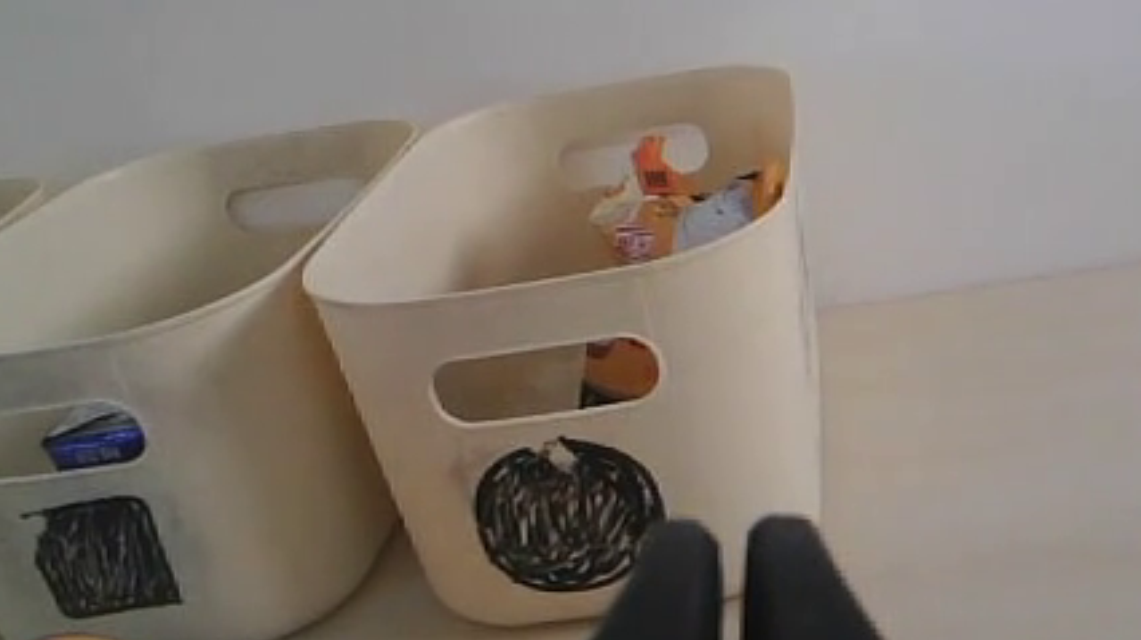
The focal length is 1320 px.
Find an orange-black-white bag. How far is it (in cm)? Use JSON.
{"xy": [668, 223], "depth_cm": 51.5}
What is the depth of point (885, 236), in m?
0.695
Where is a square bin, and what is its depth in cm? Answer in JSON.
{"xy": [239, 448], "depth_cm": 48.4}
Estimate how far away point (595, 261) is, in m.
0.677
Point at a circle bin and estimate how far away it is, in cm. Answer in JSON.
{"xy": [695, 341], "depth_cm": 44.1}
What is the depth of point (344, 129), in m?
0.669
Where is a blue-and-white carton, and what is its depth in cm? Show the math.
Position in the image: (92, 443)
Edge pixels: (43, 442), (139, 430)
Size in pixels = sqrt((139 - 43)^2 + (442 - 430)^2) = 97 px
Physical size ≈ 3.5 cm
Depth = focal length * physical size / size in pixels = 1320 * 3.5 / 97 = 47.6 cm
